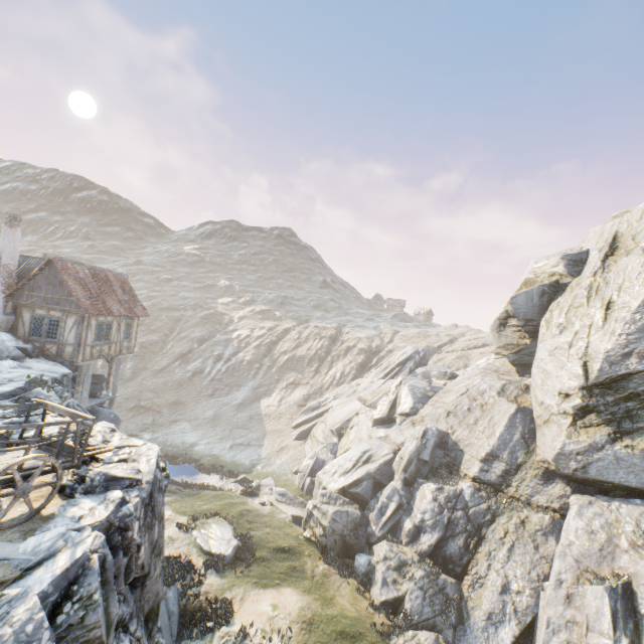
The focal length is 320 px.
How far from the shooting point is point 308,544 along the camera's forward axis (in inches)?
740

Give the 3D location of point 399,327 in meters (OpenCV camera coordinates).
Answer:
(17.74, 1.26, 73.25)

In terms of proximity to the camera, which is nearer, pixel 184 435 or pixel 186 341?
pixel 184 435

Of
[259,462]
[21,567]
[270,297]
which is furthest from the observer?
[270,297]

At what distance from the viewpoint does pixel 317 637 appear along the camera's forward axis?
11.7 m

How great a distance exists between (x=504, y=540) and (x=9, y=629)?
60.2ft

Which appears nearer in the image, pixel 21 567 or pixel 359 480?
pixel 21 567

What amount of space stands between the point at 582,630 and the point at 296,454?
75.9 feet

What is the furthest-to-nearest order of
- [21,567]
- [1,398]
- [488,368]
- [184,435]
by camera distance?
[184,435] > [488,368] > [1,398] > [21,567]

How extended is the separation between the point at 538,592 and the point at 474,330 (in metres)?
61.9

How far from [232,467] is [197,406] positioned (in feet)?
42.0

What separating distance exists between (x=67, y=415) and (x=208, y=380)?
3868cm

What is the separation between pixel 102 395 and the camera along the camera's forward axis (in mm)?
23172

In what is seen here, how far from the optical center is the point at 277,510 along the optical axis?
2211 cm

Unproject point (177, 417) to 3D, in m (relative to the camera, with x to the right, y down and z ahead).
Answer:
(-16.38, 10.79, 36.53)

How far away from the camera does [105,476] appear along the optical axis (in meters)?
6.62

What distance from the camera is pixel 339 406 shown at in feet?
116

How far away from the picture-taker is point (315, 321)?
226ft

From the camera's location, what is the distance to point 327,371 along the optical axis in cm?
4750

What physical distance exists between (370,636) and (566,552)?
8.59m

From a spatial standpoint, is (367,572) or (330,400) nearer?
(367,572)

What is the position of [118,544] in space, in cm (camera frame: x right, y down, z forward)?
(-370, 404, 584)

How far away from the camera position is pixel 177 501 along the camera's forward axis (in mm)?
21484
